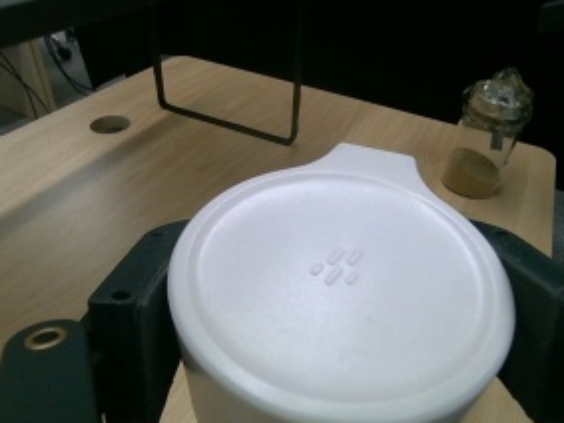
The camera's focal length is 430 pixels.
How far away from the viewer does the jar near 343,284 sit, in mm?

~78 mm.

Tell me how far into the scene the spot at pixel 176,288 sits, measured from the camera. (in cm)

~8 cm.

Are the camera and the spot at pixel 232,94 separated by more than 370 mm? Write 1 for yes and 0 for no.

1

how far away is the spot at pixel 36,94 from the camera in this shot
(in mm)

~1744 mm.

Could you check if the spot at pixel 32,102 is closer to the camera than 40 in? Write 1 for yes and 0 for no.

0

